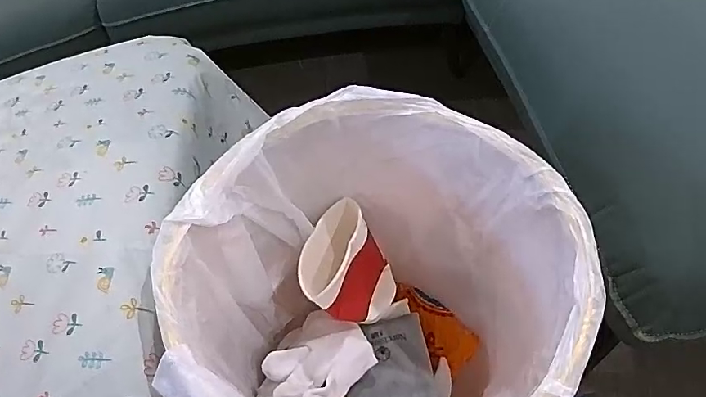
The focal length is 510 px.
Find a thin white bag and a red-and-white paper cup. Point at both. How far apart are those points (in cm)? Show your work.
Thin white bag: at (473, 221), depth ~ 38.4 cm
Red-and-white paper cup: at (346, 277), depth ~ 38.3 cm
Offset in the image plane ~ 10.6 cm
Depth offset = 38.4 - 38.3 = 0.1 cm
Straight-line distance = sqrt(offset in the image plane**2 + depth offset**2) = sqrt(10.6**2 + 0.1**2) = 10.6 cm
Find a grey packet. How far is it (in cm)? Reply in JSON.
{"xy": [396, 394], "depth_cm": 38.8}
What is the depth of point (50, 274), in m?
0.306
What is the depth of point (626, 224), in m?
0.435
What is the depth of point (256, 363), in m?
0.391
